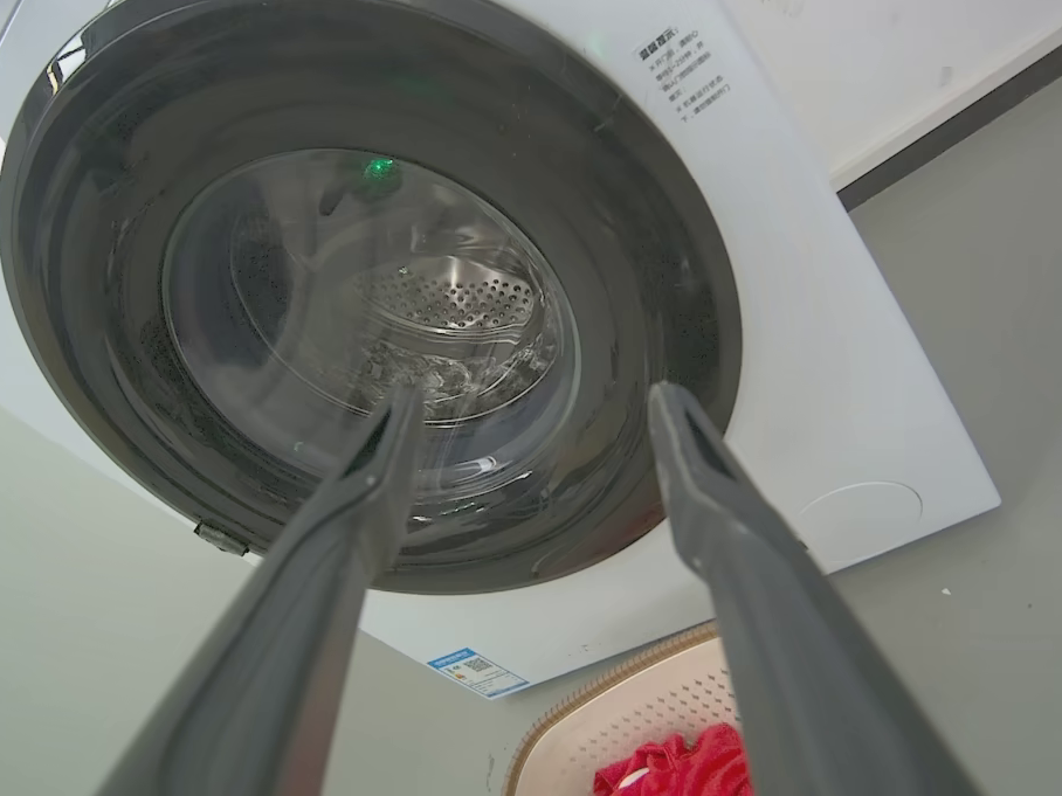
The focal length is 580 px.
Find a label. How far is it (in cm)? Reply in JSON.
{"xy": [694, 84], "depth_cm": 31.2}
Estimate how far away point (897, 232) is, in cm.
83.7
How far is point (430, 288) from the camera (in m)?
0.455
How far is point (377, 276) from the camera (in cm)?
44.8
